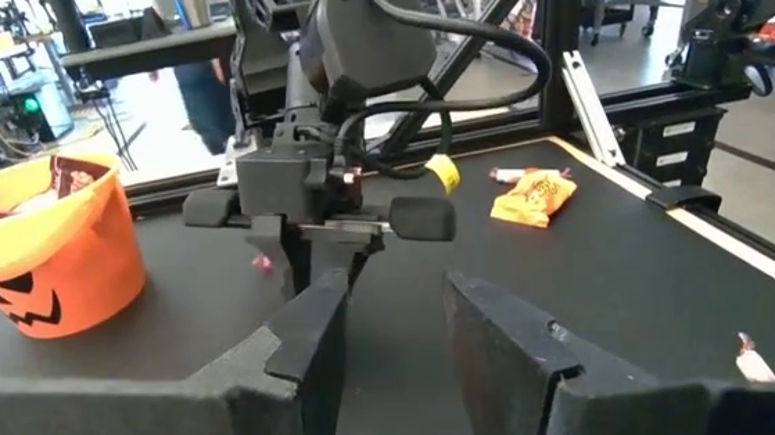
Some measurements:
- the orange-red candy packet at x=526, y=207 sideways distance from gripper (millimetres): 149 to the right
- end effector to the orange-red candy packet at x=526, y=207 axial (millimetres): 304
